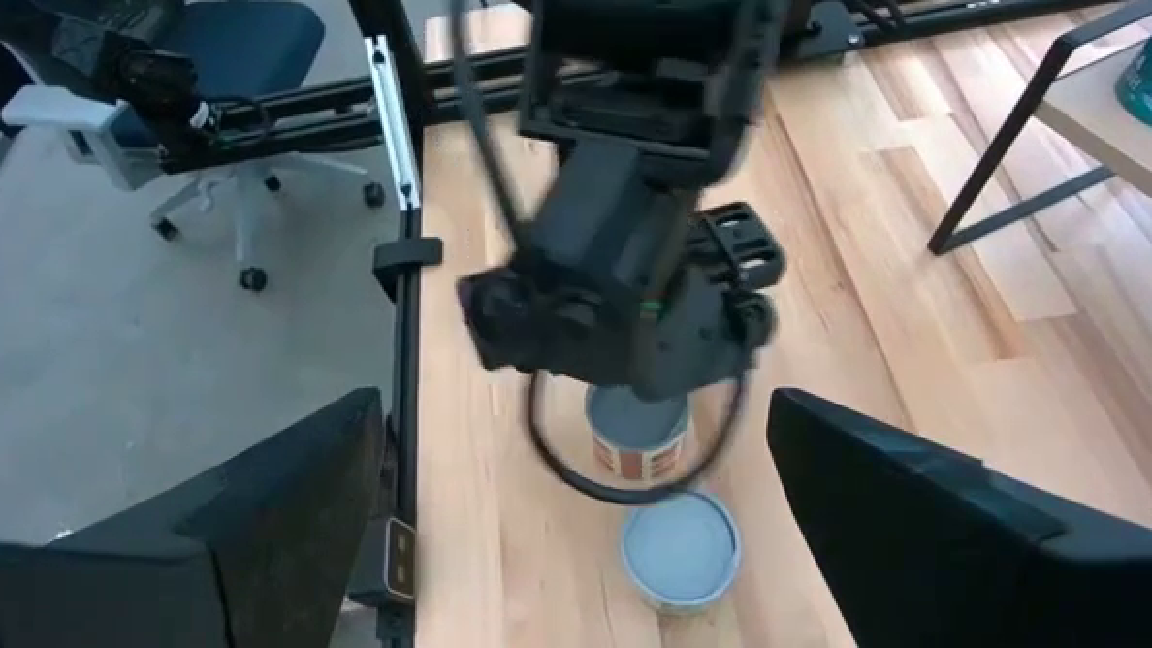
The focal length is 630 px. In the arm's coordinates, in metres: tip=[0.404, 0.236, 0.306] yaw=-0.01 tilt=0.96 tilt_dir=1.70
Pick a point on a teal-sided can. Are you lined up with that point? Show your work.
Teal-sided can: at (1133, 88)
Where the gripper would land if lowered straight down: (647, 630)
Error right in the picture ~ 0.282 m
Error up in the picture ~ 0.233 m
Picture right, in the arm's axes = (cos(yaw), sin(yaw)) = (cos(-0.01), sin(-0.01)) = (1.000, -0.010)
Picture up, in the arm's axes = (-sin(yaw), cos(yaw)) = (0.010, 1.000)
Move = error right * picture right + error up * picture up = 0.282 * (1.000, -0.010) + 0.233 * (0.010, 1.000) = (0.284, 0.230) m
New position = tip + move = (0.404, 0.236) + (0.284, 0.230) = (0.688, 0.466) m
Distance to move = sqrt(0.284**2 + 0.230**2) = 0.365 m
Lined up (within 0.02 m)? 0.365 >= 0.02, so no
